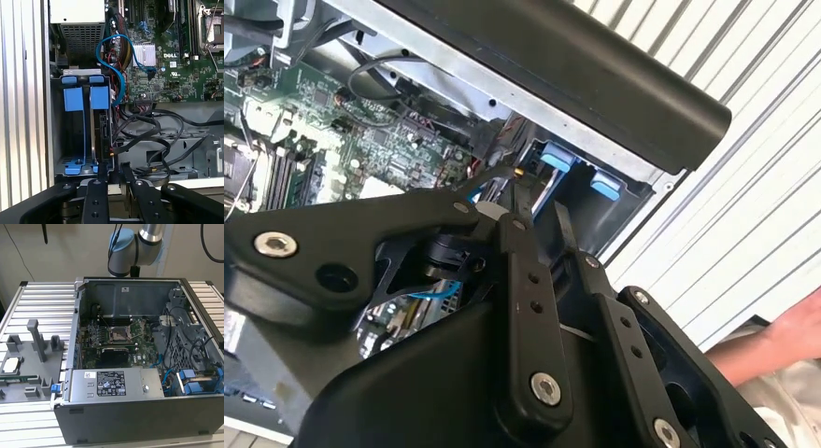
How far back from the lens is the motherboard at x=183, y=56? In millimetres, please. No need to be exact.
~365 millimetres
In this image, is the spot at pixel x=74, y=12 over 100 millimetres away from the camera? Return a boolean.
True
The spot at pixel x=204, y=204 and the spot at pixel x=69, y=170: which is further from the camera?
The spot at pixel x=69, y=170
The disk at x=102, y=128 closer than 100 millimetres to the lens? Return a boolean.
False
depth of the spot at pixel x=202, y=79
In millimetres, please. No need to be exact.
~382 millimetres
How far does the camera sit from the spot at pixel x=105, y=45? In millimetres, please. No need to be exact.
~343 millimetres
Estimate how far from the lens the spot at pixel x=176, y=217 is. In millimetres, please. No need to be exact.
~101 millimetres
